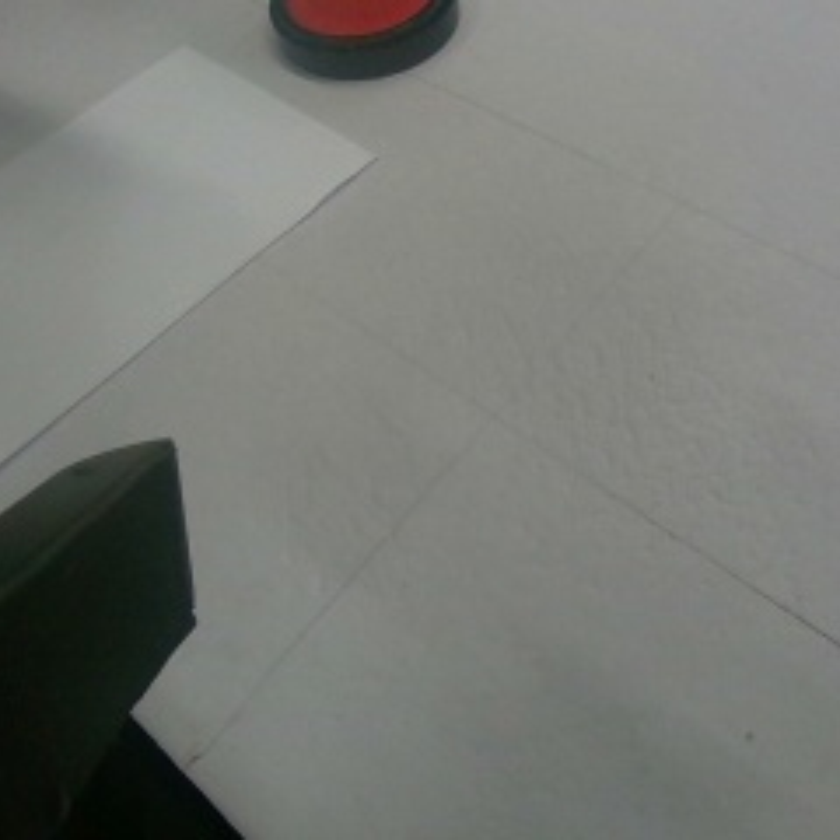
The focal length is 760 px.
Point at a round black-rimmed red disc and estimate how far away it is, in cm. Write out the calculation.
Pixel: (351, 40)
Edge pixels: (281, 38), (449, 38)
Span in pixels = 449 - 281 = 168 px
Physical span ≈ 5.9 cm
Distance from the camera = focal length · physical span / span in pixels = 760 · 5.9 / 168 = 26.7 cm
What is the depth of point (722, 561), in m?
0.176
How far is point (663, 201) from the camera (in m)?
0.231
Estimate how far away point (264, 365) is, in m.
0.213
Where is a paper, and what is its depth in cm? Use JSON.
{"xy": [19, 295], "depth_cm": 23.2}
